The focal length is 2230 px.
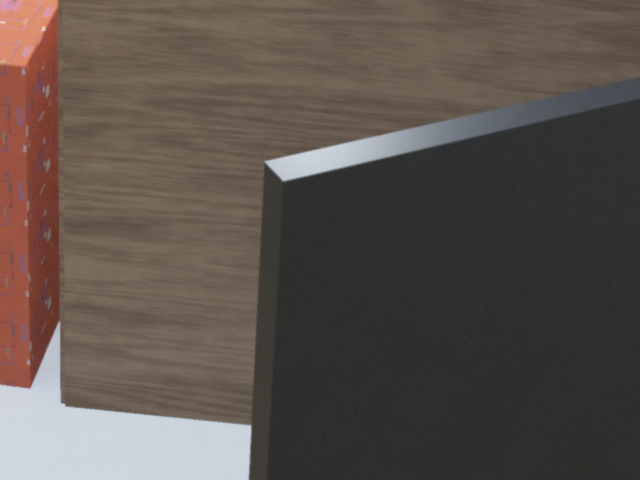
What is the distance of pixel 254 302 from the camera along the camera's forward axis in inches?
67.25

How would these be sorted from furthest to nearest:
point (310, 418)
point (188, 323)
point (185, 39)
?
point (188, 323)
point (185, 39)
point (310, 418)

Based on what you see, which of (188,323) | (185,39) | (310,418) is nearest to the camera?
(310,418)

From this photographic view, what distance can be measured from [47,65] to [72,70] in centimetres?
10.1

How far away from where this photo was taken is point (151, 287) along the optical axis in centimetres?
171.0

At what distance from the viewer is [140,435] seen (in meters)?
1.753

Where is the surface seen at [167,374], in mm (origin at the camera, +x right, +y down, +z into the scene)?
(-120, 106, 1753)

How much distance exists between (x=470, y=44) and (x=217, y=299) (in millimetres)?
294

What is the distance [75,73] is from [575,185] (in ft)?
1.779

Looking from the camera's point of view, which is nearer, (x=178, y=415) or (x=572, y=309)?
(x=572, y=309)

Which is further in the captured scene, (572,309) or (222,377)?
(222,377)

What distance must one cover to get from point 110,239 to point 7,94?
0.135 meters

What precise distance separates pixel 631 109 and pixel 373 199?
156 mm

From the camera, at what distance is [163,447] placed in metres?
1.742

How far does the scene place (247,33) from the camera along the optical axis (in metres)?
1.585

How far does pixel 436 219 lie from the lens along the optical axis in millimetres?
1145

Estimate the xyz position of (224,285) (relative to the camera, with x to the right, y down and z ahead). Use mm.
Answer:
(-73, 35, 1702)

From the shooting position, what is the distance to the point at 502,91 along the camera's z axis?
5.220 ft

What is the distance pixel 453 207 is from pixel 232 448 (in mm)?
641

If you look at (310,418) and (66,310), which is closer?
(310,418)

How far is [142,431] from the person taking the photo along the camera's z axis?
1758mm

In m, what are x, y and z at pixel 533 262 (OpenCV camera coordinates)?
(0.114, 0.012, 1.196)

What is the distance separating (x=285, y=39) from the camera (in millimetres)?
1585
